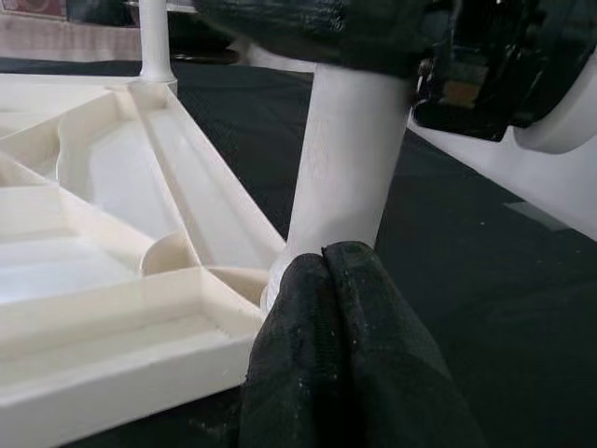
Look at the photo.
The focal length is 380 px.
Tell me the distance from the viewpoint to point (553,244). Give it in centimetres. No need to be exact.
Point (553,244) sits about 35 centimetres away.
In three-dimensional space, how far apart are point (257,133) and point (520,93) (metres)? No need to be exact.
0.42 metres or so.
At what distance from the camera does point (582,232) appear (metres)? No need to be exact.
I'd say 0.42 metres.
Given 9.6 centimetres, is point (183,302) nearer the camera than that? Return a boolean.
False
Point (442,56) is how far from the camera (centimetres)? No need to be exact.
The depth is 9 centimetres.
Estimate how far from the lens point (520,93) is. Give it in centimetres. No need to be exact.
Around 10 centimetres.
